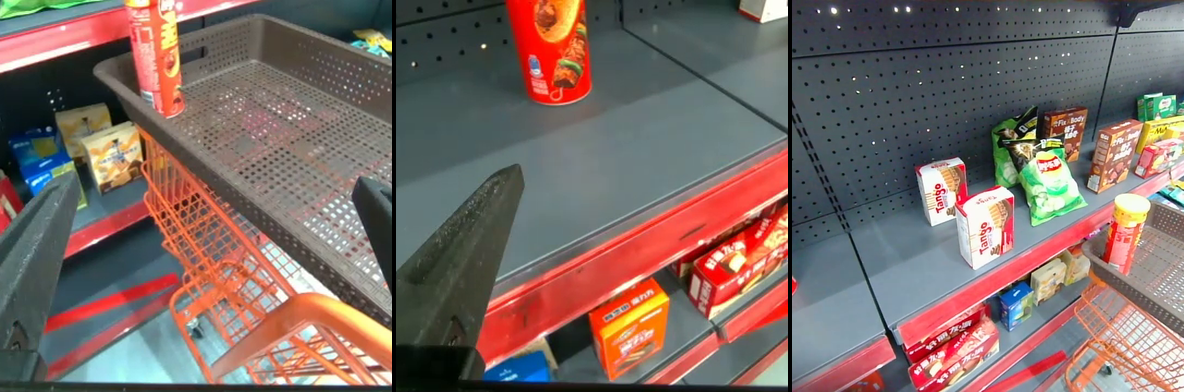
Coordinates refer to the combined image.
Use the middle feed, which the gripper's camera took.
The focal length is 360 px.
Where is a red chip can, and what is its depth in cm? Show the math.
Location: (549, 49)
Edges: (518, 54), (588, 49)
Size in pixels = sqrt((588 - 518)**2 + (54 - 49)**2) = 70 px
Actual size ~ 6.3 cm
Depth = focal length * actual size / size in pixels = 360 * 6.3 / 70 = 32.4 cm
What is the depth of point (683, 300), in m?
0.673
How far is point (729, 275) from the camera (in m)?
0.590
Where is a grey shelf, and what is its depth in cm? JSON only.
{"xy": [644, 142], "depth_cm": 31.6}
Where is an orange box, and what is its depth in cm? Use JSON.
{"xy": [632, 327], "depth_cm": 48.3}
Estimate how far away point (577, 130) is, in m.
0.328
